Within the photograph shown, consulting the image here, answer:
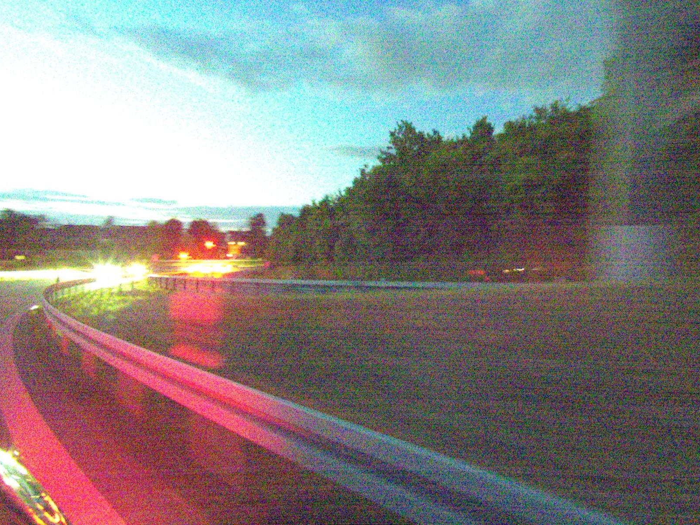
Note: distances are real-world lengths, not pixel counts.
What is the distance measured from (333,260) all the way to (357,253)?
6.70 meters

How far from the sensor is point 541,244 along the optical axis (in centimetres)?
2606

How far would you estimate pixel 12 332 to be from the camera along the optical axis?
10241 millimetres

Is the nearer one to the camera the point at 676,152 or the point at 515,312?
the point at 515,312

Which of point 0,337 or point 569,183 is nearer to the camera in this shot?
point 0,337

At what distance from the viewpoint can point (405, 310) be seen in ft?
19.8

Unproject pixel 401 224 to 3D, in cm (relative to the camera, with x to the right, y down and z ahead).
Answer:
(408, -290, 3371)

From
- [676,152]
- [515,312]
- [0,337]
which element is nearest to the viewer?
[515,312]

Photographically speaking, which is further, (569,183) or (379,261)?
(379,261)

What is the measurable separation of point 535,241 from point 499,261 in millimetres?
2412

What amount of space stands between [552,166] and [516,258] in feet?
21.9

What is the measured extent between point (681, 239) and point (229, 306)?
23.5 m

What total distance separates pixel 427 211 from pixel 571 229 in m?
10.3

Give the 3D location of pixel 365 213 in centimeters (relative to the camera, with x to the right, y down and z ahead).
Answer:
(124, -366, 3367)

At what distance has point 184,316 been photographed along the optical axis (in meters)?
9.75

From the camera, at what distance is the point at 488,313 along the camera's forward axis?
5137 mm

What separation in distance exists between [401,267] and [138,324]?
956 inches

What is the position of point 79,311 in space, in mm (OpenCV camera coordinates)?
(-8769, 1546, 14562)

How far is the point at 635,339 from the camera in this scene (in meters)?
3.85

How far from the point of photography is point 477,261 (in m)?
27.5

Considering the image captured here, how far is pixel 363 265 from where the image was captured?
3946cm

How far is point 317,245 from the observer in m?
54.4

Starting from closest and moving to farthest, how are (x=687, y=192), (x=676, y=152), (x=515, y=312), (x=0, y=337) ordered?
(x=515, y=312), (x=0, y=337), (x=687, y=192), (x=676, y=152)
